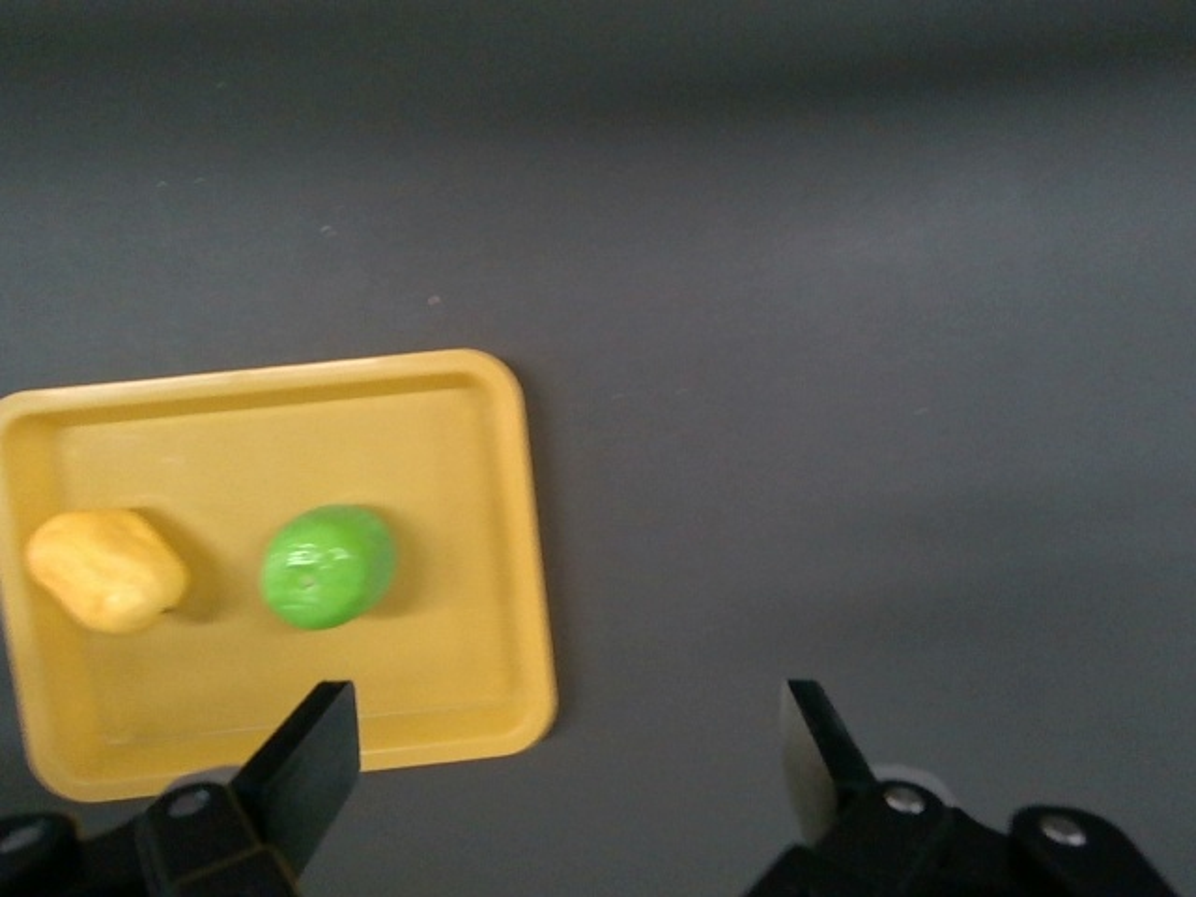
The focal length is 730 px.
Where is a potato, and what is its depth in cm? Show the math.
Pixel: (105, 570)
Edges: (55, 516), (158, 619)
Apparent size = √((158 − 55)² + (619 − 516)²) = 146 px
True size ≈ 8.7 cm
Distance = focal length × true size ÷ apparent size = 730 × 8.7 ÷ 146 = 43.5 cm
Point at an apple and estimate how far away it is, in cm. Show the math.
Pixel: (327, 563)
Edges: (262, 567), (395, 567)
Apparent size = 395 − 262 = 133 px
True size ≈ 7.6 cm
Distance = focal length × true size ÷ apparent size = 730 × 7.6 ÷ 133 = 41.7 cm
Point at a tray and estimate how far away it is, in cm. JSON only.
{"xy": [228, 688], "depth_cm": 47.7}
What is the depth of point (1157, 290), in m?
0.493
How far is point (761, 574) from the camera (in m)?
0.493
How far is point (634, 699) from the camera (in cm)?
49.6
